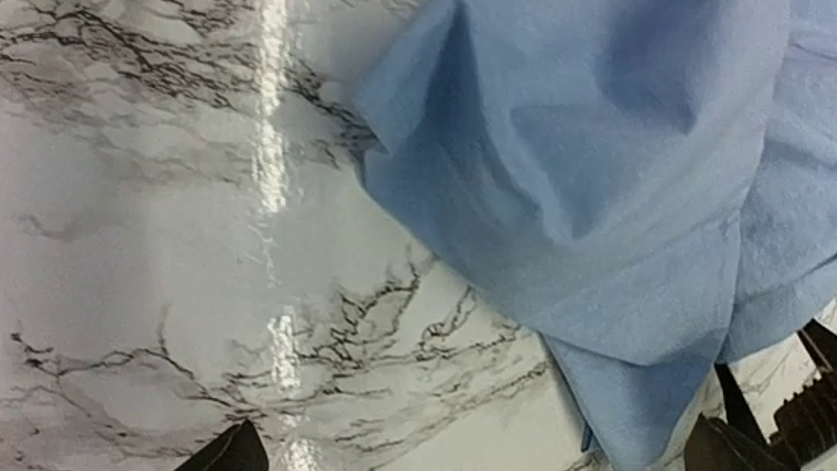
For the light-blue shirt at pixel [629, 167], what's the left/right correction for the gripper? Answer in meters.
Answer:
Right by 0.041 m
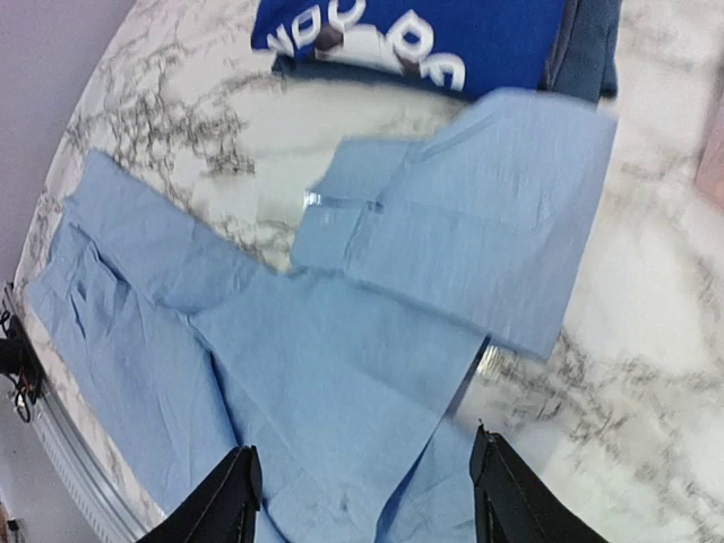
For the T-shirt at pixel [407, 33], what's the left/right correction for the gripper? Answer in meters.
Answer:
Right by 0.033 m
